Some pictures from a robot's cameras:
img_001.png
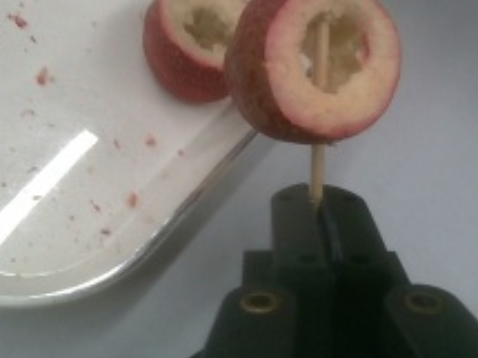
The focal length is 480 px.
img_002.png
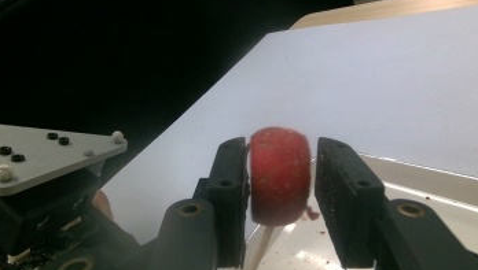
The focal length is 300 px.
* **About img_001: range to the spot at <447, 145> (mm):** 174
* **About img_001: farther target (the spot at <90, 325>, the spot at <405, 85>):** spot at <405, 85>
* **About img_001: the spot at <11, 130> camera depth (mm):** 115
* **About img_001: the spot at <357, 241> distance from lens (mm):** 84
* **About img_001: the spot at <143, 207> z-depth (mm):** 119
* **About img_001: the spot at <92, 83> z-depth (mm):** 127
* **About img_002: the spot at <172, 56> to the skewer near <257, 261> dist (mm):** 987
